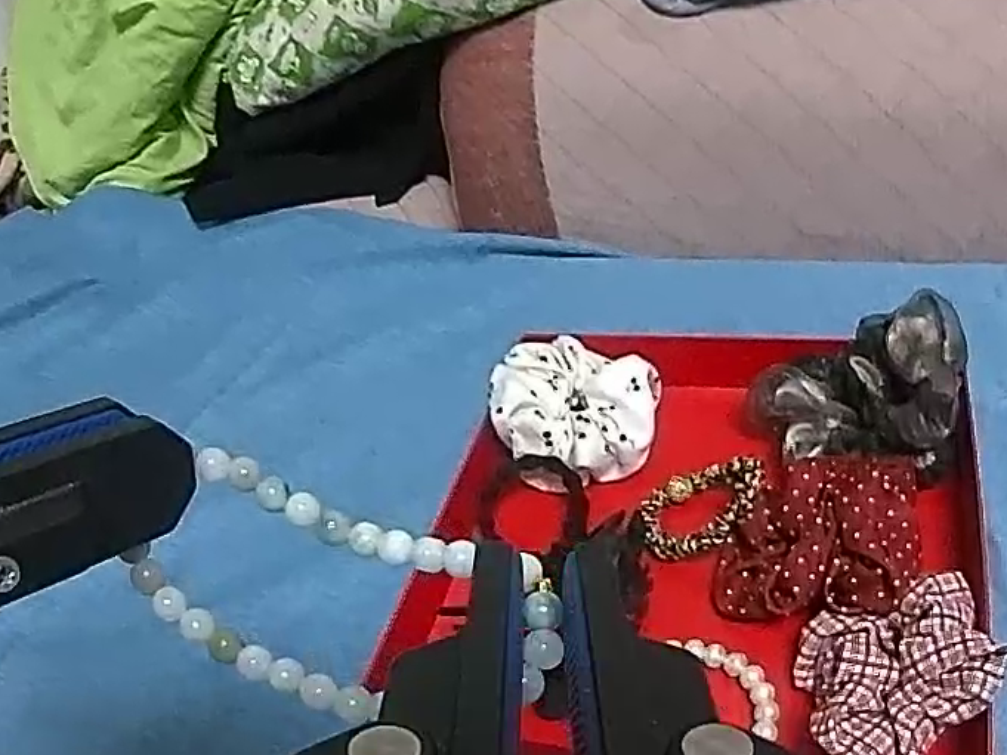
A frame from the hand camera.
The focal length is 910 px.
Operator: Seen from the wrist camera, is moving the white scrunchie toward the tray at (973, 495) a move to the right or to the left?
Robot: right
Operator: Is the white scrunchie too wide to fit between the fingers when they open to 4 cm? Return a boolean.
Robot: true
